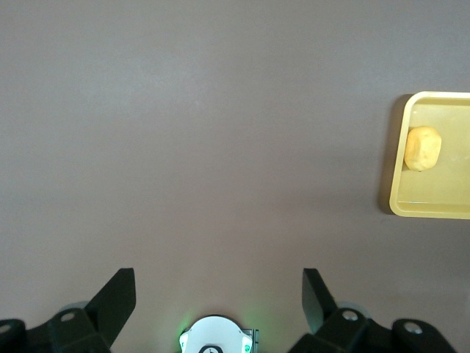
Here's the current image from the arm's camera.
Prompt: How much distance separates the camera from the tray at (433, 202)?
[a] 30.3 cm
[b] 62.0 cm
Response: b

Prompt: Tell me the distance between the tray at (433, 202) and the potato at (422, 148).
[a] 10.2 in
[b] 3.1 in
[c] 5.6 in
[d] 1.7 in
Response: c

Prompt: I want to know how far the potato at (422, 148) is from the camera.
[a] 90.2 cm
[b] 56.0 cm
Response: b

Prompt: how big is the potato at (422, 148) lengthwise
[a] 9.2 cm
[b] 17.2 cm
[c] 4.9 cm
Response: a

